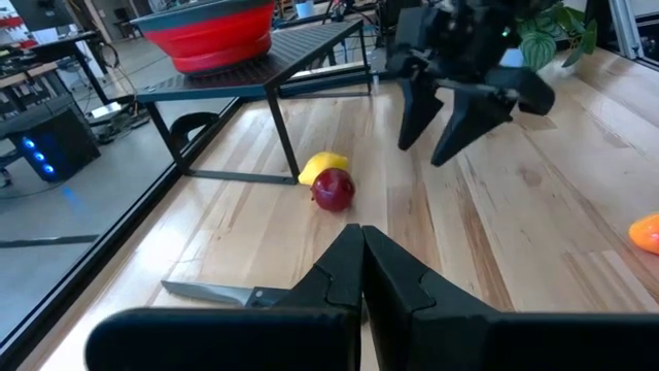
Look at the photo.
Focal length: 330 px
Does the red fruit @ [333, 187] fall outside a 50 centimeters radius around the gripper's fingertips?
Answer:
No.
Judging by the photo, are the gripper fingertips left of the yellow fruit @ [325, 160] or right of it?
Answer:
Right.
Is the knife @ [257, 297] to be moved right or left in the image to line up with the gripper, which stays still?
Answer:
Right.
Picture-wise, does getting the knife @ [257, 297] to the yellow fruit @ [325, 160] require moving it down or up?
Answer:
Up.
